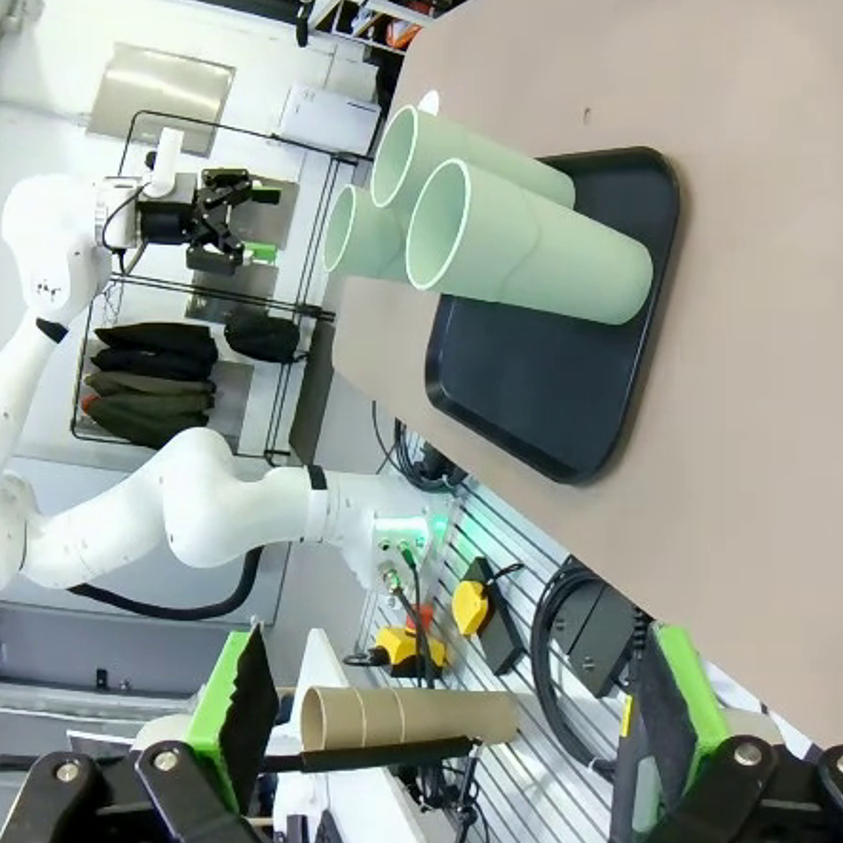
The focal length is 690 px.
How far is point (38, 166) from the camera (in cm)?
350.5
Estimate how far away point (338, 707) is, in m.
0.684
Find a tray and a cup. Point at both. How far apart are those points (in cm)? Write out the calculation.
Tray: pixel (536, 382), depth ≈ 58.3 cm
Cup: pixel (488, 240), depth ≈ 39.6 cm
Offset in the image plane ≈ 8.6 cm
Depth offset = 58.3 - 39.6 = 18.7 cm
Total distance = √(offset in the image plane² + depth offset²) = √(8.6² + 18.7²) = 20.6 cm
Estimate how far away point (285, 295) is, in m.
4.281
